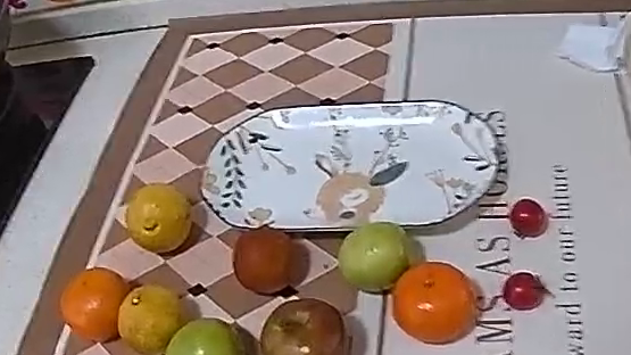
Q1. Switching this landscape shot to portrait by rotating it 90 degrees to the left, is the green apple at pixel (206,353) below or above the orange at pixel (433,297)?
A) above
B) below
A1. B

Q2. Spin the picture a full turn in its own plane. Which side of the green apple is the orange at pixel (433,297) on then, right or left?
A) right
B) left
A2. A

